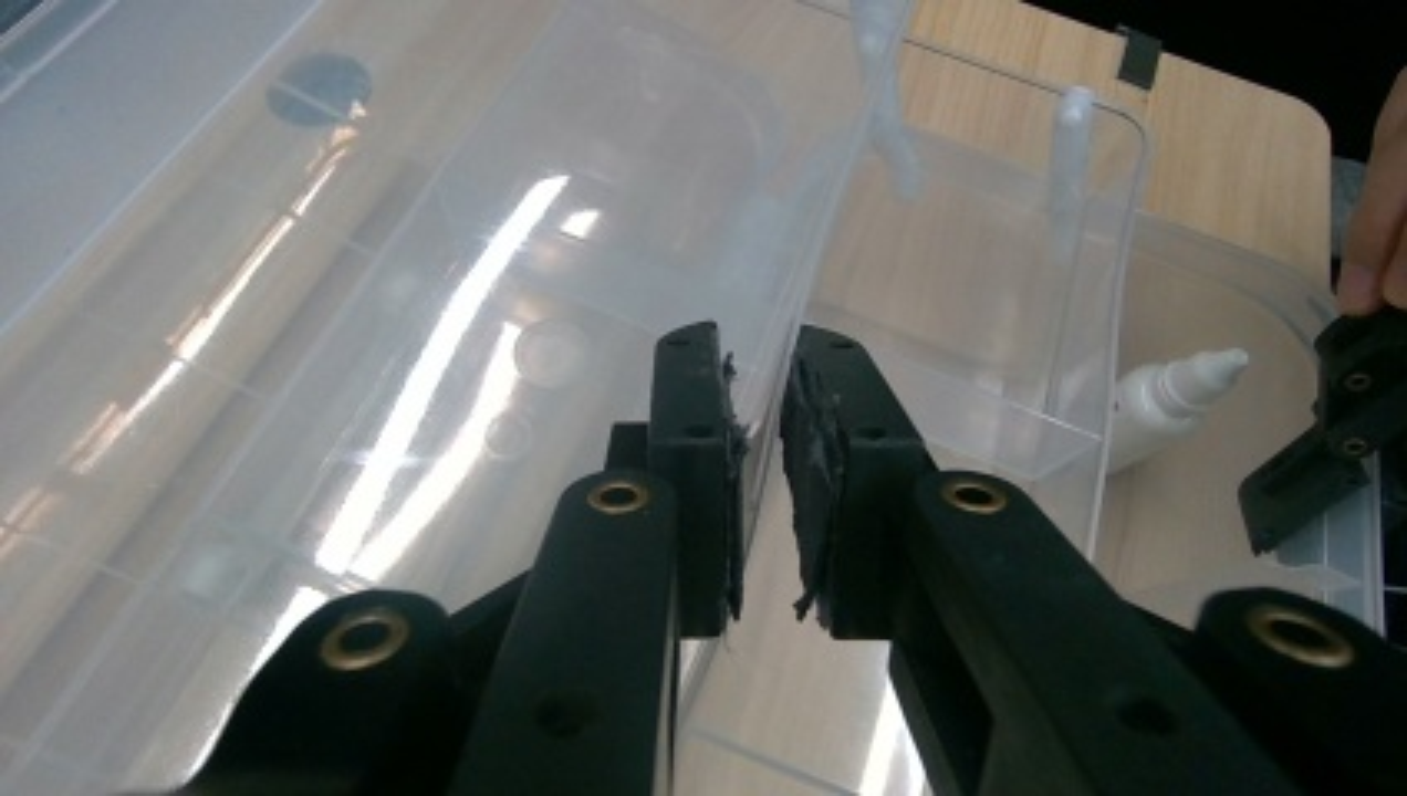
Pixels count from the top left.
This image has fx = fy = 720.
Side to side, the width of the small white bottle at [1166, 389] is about 2.6 centimeters.
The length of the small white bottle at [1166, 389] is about 5.1 centimeters.
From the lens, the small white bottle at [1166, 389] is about 26.1 centimeters away.
